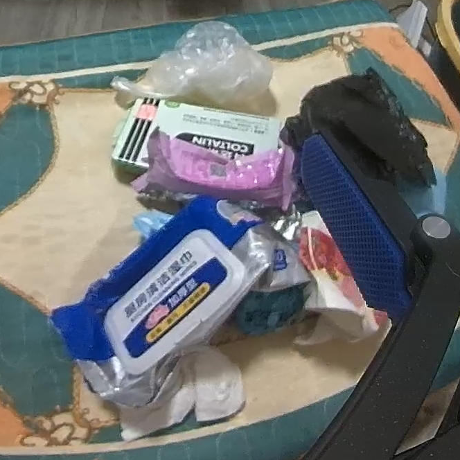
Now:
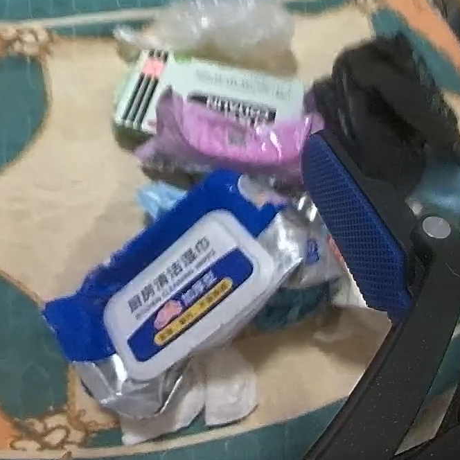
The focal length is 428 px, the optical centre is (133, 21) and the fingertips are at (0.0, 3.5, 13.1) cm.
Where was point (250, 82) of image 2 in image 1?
[231, 121]
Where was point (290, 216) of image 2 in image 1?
[260, 230]
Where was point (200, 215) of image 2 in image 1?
[185, 233]
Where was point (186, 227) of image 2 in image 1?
[173, 244]
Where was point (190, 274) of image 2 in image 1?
[175, 281]
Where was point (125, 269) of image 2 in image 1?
[122, 282]
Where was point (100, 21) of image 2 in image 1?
[100, 73]
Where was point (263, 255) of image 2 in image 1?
[236, 263]
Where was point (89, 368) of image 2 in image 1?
[91, 366]
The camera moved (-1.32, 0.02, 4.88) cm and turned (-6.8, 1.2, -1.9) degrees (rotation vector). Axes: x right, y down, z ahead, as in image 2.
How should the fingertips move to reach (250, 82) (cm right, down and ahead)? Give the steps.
In image 1: (231, 121)
Lens distortion: small
Corrected for the turn = (231, 121) rotated by (6.8, -1.2, 1.9) degrees = (217, 71)
Shift in x = 217 - 250 = -33 px
Pixels from centre = 217 - 133 = 84 px
Depth = (focal length * move right - pixels from centre * move ahead) / shift = (428 * (-1.32) - 84 * 4.88) / (-33) = (-564.96 - 409.92) / (-33) = -974.88 / (-33) = 29.5 cm
Right of the camera ~ 8.4 cm
Down from the camera ~ 4.4 cm
Offset = (right, down, depth) - fingertips = (8.4, 4.4, 29.5) - (0.0, 3.5, 13.1) = (8.4, 0.9, 16.4) cm
Is that point where the fingertips would close? no
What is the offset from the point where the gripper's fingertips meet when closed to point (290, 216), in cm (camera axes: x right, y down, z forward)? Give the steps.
In image 1: (260, 230)
Lens distortion: too large to triangulate
Estimated depth ~ 19.5 cm
Right of the camera ~ 8.2 cm
Down from the camera ~ 10.2 cm
Offset = (right, down, depth) - fingertips = (8.2, 10.2, 19.5) - (0.0, 3.5, 13.1) = (8.2, 6.7, 6.4) cm
Is that point where the fingertips would close? no
